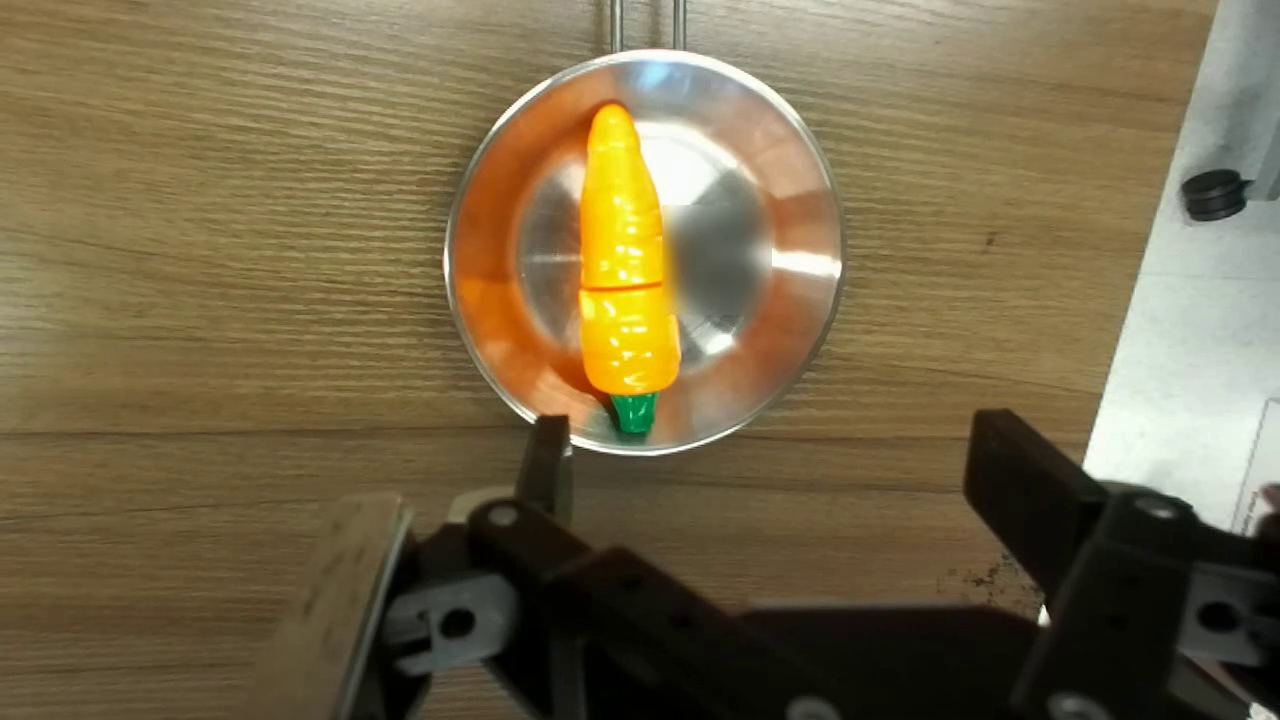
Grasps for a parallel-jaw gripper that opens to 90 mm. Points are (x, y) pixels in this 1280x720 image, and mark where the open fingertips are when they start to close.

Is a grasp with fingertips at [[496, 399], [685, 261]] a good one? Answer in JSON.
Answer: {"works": true}

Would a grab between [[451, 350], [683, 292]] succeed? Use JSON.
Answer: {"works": true}

